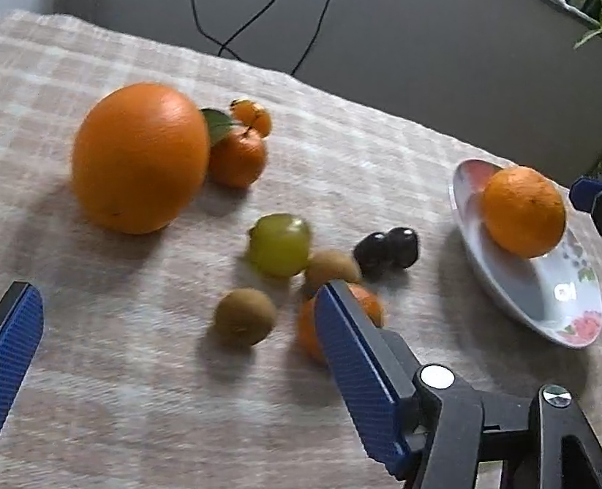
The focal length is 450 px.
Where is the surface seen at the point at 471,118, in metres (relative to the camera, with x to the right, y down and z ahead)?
(0.332, -0.218, 0.788)

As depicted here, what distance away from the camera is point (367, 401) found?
0.294ft

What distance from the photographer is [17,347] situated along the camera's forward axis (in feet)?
0.279

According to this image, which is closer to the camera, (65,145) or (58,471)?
(58,471)

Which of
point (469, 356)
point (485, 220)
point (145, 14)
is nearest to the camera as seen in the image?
point (469, 356)

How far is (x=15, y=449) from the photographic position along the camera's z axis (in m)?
0.125

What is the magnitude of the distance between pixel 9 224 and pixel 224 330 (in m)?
0.111

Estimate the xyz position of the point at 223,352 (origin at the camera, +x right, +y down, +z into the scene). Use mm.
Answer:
(-32, 48, 193)

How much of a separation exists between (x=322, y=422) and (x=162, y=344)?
0.079m

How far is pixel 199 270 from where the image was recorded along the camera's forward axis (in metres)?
0.214

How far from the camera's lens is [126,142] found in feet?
0.566

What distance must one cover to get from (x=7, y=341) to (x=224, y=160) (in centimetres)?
17.9

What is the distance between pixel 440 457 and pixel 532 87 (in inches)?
34.43

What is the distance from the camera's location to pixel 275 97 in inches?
13.66

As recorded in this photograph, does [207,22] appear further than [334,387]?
Yes

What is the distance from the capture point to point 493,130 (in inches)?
32.29

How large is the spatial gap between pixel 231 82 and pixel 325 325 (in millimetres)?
270

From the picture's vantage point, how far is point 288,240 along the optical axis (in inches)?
8.83

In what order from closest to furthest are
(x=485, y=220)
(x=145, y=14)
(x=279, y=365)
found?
(x=279, y=365)
(x=485, y=220)
(x=145, y=14)

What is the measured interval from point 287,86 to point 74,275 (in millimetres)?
255

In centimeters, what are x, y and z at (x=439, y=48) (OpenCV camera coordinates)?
(24.4, -30.3, 66.7)

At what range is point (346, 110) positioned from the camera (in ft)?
1.274

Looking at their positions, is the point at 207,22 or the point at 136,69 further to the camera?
the point at 207,22
